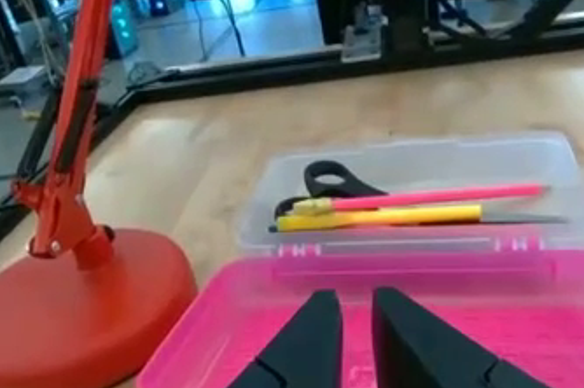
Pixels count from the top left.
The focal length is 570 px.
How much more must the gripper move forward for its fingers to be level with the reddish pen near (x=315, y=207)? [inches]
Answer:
9.8 in
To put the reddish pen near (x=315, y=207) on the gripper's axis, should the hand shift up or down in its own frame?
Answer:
down
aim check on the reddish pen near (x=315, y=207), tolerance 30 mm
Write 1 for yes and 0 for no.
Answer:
0
